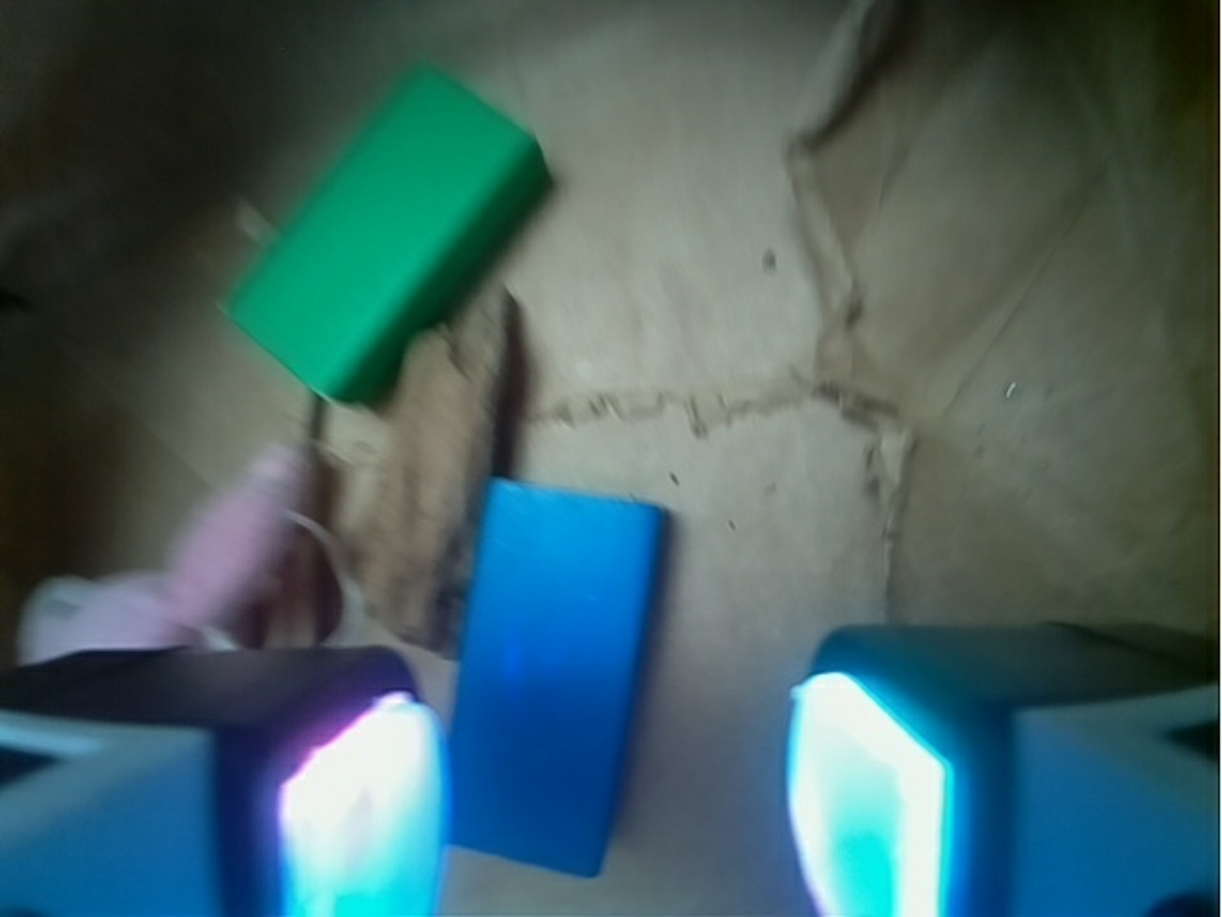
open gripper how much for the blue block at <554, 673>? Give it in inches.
1.2 in
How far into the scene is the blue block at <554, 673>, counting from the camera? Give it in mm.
102 mm
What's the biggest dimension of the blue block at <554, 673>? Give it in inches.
2.4 in
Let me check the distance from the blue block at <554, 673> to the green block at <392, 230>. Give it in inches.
3.3 in
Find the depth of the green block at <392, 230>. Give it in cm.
11.3 cm
